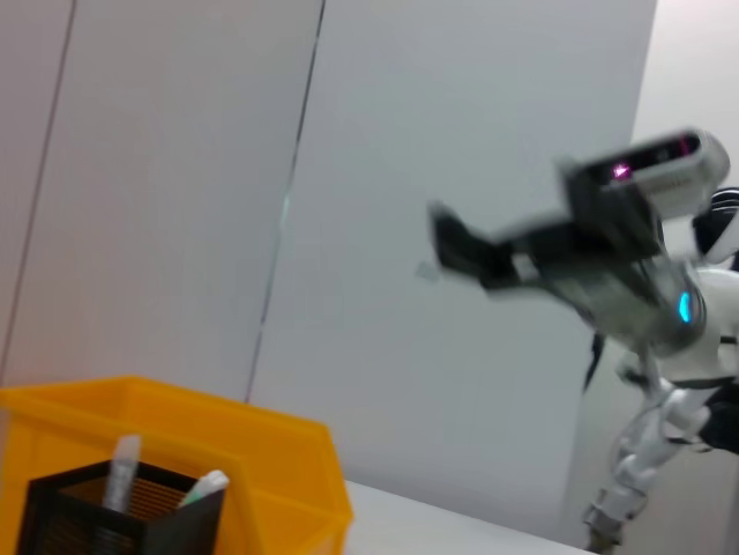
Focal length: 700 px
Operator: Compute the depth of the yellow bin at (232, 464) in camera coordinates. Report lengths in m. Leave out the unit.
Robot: 0.410
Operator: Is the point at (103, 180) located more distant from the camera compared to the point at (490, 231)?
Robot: no
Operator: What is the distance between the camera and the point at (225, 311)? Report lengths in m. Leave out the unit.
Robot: 0.814
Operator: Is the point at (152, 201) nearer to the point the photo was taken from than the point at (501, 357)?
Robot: yes
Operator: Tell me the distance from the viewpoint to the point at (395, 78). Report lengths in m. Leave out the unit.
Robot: 0.882
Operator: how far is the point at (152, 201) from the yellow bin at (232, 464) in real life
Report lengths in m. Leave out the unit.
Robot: 0.324
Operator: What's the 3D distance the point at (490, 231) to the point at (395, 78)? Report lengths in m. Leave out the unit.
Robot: 0.227
